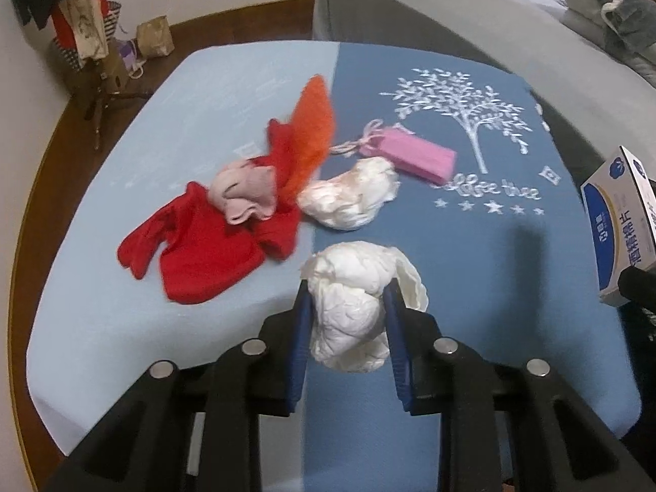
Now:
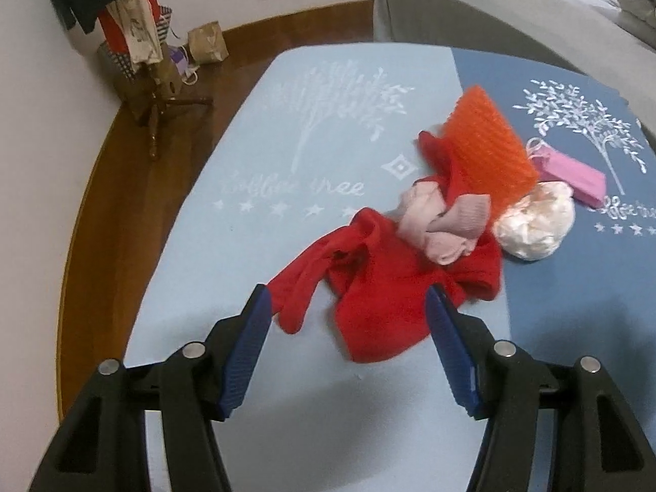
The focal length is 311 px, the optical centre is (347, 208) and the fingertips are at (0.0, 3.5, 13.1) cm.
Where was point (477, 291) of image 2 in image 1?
[272, 252]
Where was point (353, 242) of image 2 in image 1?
[181, 208]
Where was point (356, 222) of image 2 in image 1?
[186, 193]
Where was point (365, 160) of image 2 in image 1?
[222, 145]
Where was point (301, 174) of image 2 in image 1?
[177, 158]
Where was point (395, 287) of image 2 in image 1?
[206, 244]
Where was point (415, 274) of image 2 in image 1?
[223, 234]
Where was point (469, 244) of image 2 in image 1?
[261, 209]
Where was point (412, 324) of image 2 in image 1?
[217, 274]
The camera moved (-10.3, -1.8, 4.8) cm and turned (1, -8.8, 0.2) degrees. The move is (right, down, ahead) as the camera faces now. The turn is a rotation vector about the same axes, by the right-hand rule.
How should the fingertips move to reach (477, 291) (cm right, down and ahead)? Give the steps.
In image 1: (272, 252)
Lens distortion: too large to triangulate
Depth by eye ≈ 18.2 cm
Right of the camera ≈ 8.3 cm
Down from the camera ≈ 5.4 cm
Offset = (right, down, depth) − fingertips = (8.3, 5.4, 18.2) − (0.0, 3.5, 13.1) = (8.3, 1.9, 5.1) cm
Would the fingertips close on that exact spot? no
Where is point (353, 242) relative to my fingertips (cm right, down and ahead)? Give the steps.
In image 1: (181, 208)
Lens distortion: too large to triangulate
Depth by eye ≈ 18.7 cm
Right of the camera = (x − centre x) × depth ÷ focal length = (353 − 347) × 18.7 ÷ 311 = 0.4 cm
Down from the camera = (y − centre y) × depth ÷ focal length = (242 − 208) × 18.7 ÷ 311 = 2.0 cm
Offset = (right, down, depth) − fingertips = (0.4, 2.0, 18.7) − (0.0, 3.5, 13.1) = (0.4, -1.5, 5.6) cm
Would the fingertips close on that exact spot? no
